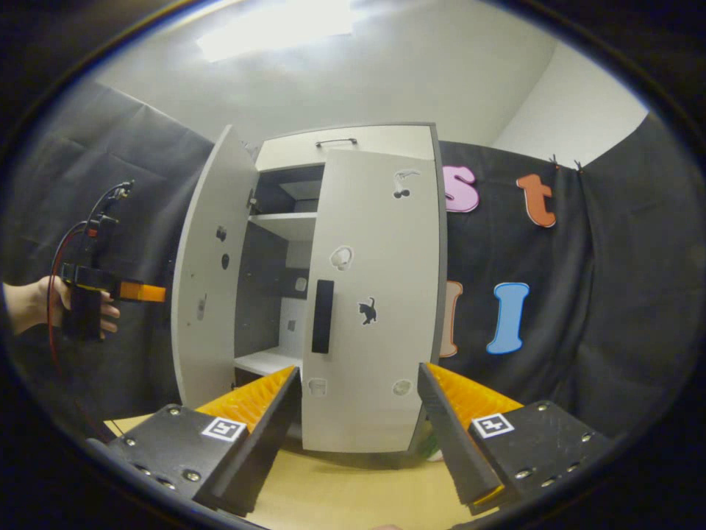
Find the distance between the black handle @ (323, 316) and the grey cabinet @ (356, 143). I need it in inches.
20.1 in.
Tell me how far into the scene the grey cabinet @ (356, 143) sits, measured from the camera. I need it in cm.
56.9 cm.
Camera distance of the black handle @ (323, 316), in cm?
43.4 cm.
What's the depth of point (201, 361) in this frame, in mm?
401 mm.
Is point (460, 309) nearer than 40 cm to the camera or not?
No.
